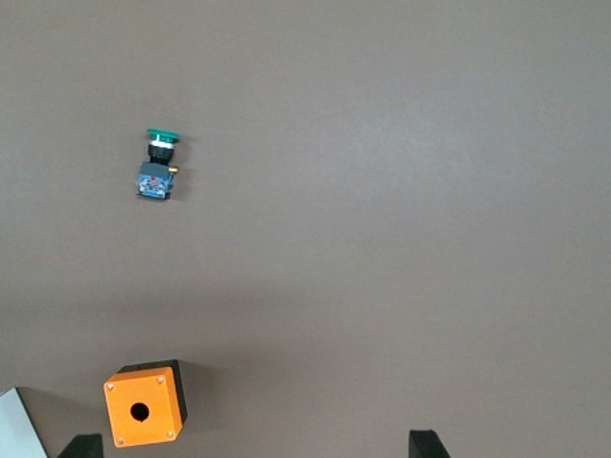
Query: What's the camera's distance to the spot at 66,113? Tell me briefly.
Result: Looks like 24.5 in.
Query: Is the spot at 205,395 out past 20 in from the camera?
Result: yes
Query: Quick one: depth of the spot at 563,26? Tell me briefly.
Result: Roughly 24.2 in from the viewpoint.
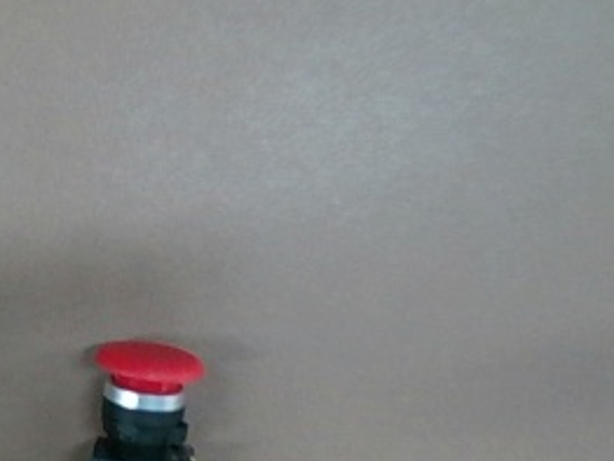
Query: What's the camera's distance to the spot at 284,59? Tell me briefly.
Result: Looks like 13.3 in.
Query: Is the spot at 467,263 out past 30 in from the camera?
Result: no
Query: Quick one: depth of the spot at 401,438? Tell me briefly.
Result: Roughly 13.8 in from the viewpoint.
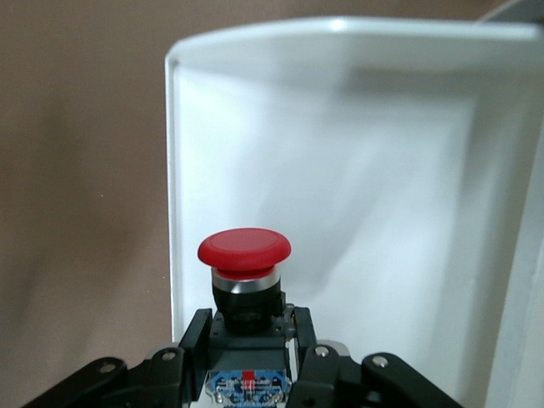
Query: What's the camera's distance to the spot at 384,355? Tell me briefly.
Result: Looks like 4.3 in.
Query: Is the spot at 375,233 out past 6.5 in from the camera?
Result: yes
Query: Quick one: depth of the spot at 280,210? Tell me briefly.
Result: Roughly 10.1 in from the viewpoint.
